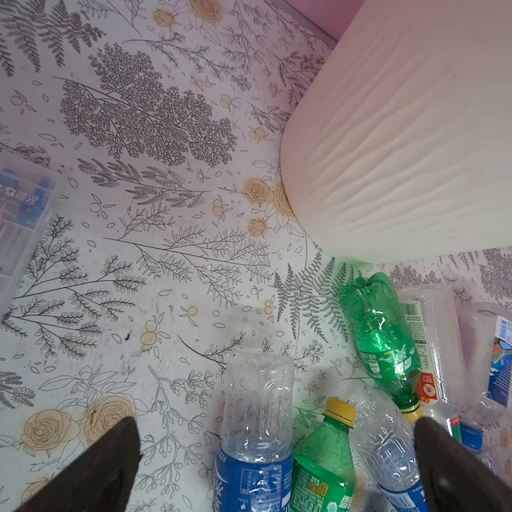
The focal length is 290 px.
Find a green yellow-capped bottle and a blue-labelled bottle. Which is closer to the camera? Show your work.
Green yellow-capped bottle: at (323, 481), depth ≈ 24.9 cm
Blue-labelled bottle: at (255, 461), depth ≈ 22.0 cm
Compare the depths: 22.0 < 24.9
Answer: blue-labelled bottle
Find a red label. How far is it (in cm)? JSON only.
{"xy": [426, 388], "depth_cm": 33.7}
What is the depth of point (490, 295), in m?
0.51
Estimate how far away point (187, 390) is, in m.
0.26
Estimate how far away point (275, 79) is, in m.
0.35
